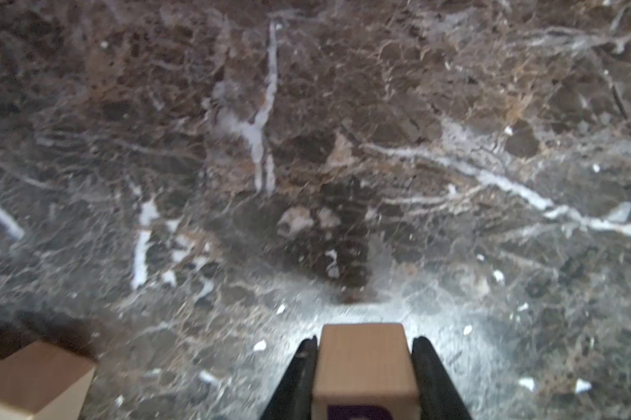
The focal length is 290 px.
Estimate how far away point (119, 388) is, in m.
0.136
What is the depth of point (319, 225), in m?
0.134
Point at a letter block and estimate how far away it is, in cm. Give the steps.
Position in the image: (364, 390)
Opposite edges: (313, 387), (417, 387)
Apparent size = 417 − 313 = 104 px
Physical size ≈ 2.6 cm
Depth = focal length × physical size / apparent size = 290 × 2.6 / 104 = 7.2 cm
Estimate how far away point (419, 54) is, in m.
0.130
